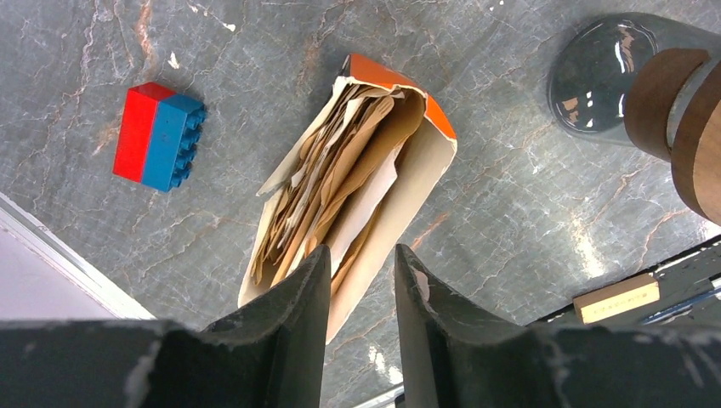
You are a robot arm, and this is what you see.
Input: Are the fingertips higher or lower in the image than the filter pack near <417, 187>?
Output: lower
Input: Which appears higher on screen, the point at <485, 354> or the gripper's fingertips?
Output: the gripper's fingertips
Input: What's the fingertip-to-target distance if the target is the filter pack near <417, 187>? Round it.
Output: approx 0.04 m
